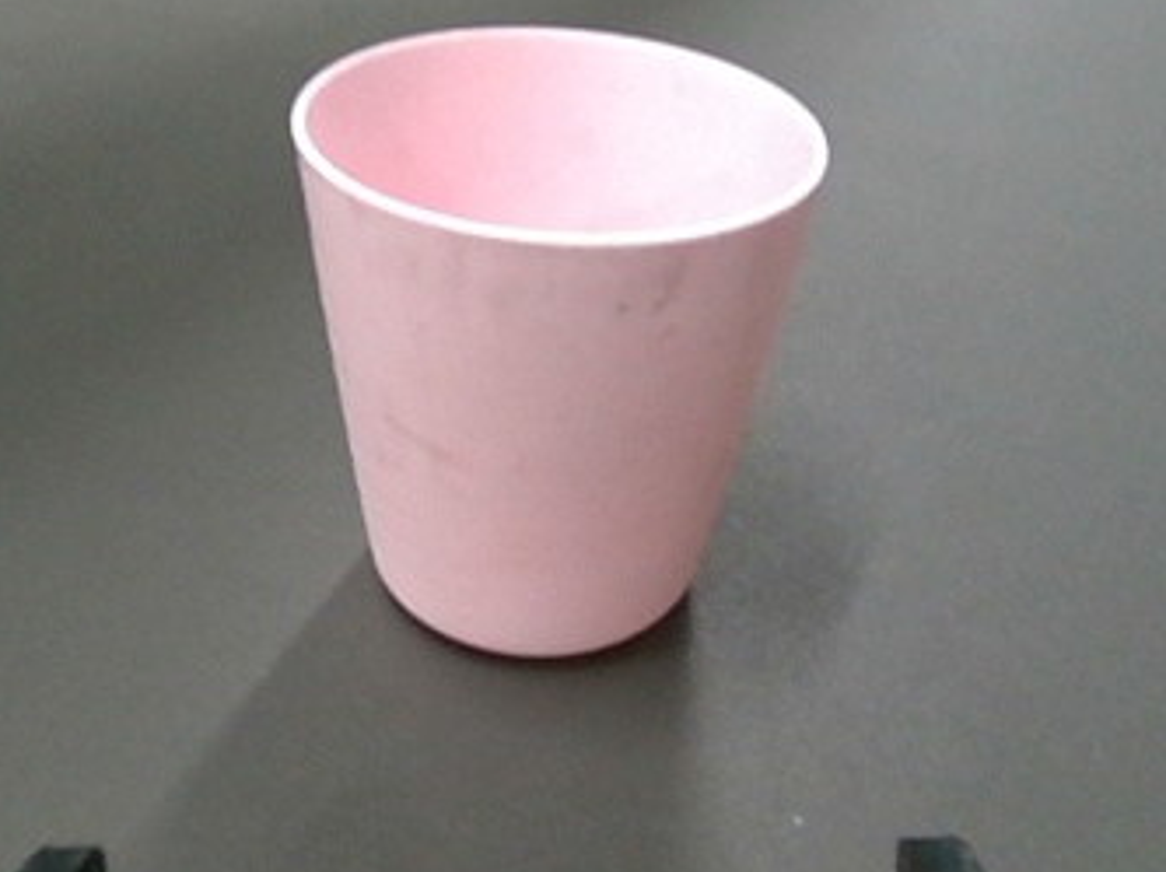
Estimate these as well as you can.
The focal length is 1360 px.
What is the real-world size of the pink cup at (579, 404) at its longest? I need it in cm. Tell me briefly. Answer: The physical length of the pink cup at (579, 404) comes to roughly 9.9 cm.
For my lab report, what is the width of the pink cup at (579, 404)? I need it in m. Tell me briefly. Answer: A grasp on the pink cup at (579, 404) requires a jaw opening of about 0.065 m.
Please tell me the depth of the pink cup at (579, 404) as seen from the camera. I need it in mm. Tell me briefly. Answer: Relative to the camera, the pink cup at (579, 404) sits at a depth of 182 mm.
